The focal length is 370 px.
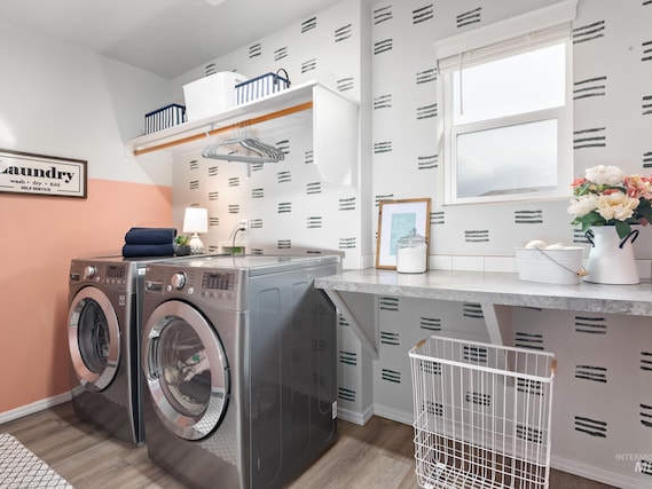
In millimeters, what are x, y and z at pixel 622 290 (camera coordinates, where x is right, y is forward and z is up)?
(1075, 1348, -166)

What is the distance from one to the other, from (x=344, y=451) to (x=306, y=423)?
12.7 inches

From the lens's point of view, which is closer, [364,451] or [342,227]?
[364,451]

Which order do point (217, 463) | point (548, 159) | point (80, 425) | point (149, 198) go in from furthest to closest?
point (149, 198) → point (80, 425) → point (548, 159) → point (217, 463)

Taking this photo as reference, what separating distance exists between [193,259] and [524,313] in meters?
1.87

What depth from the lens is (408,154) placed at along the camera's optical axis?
7.14ft

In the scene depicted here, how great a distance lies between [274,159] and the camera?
2.37m

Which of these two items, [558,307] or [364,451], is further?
[364,451]

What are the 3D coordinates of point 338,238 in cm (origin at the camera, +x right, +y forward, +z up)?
(8, 231, 4)

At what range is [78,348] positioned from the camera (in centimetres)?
224

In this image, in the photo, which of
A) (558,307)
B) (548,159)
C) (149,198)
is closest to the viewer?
(558,307)

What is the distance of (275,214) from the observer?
2.64 m

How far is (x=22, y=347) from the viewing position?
7.76 ft

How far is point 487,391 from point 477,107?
60.8 inches

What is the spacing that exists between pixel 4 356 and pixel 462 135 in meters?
3.12

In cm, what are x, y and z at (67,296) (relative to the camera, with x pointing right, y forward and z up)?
(-186, 260, -37)

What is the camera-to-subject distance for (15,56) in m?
2.35

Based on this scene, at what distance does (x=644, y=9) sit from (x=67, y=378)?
3.88 metres

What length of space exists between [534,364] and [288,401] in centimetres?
119

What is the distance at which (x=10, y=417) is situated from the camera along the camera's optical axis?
2294mm

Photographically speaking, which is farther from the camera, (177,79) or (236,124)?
(177,79)

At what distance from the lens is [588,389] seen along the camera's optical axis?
1.70 meters

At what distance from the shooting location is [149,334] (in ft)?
5.65
